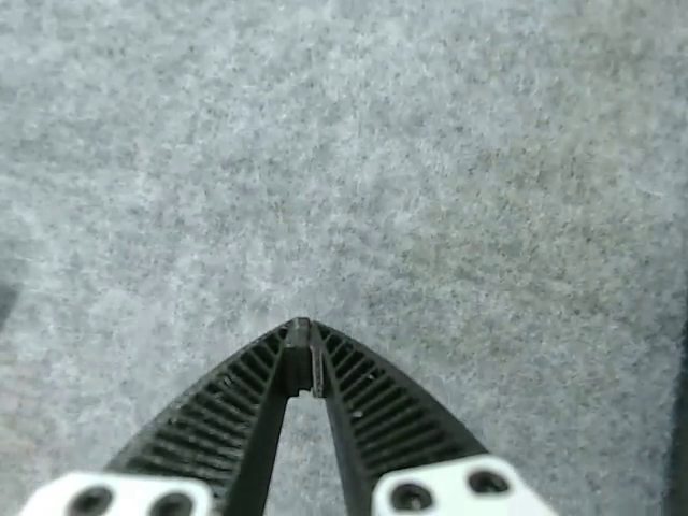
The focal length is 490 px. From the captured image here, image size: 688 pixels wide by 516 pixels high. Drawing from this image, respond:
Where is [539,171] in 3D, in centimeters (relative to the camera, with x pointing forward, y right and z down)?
(13.6, 5.7, -2.3)

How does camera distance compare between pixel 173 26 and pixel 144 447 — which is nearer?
pixel 144 447

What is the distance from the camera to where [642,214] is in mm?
138

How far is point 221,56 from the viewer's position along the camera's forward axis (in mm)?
133

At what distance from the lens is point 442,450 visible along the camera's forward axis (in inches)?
3.31

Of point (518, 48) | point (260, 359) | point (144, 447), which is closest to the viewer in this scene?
point (144, 447)

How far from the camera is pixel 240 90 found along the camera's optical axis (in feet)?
0.438

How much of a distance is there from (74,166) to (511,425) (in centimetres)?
14.4

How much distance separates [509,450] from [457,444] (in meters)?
0.072

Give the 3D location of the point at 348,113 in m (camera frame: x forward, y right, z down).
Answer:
(0.134, 0.004, -0.039)

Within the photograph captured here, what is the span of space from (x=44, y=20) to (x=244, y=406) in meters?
0.116

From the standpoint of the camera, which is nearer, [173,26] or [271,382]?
[271,382]

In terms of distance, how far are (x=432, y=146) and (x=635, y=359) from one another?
0.281ft

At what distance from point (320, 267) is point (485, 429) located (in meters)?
0.068

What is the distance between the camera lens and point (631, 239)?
0.139 m

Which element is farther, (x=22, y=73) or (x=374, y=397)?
(x=22, y=73)

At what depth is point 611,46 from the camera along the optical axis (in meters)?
0.133

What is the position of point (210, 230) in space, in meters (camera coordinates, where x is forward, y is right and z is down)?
(0.137, -0.034, -0.007)

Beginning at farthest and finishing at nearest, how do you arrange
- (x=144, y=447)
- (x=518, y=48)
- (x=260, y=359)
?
(x=518, y=48)
(x=260, y=359)
(x=144, y=447)

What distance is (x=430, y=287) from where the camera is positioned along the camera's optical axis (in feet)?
0.457

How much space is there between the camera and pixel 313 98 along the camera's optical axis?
0.439ft

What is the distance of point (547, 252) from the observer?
139 millimetres

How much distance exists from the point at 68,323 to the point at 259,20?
10.0 centimetres
